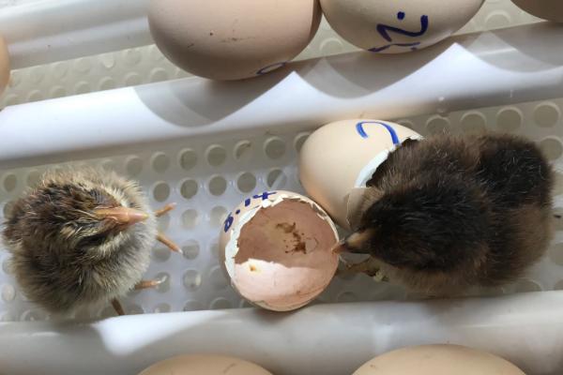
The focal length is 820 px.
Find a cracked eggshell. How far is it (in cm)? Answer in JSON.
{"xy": [346, 160], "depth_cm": 26.7}
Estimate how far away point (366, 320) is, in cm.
26.9
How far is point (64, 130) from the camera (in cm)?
30.0
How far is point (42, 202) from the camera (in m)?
0.284
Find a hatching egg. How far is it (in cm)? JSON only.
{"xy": [279, 249], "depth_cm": 28.8}
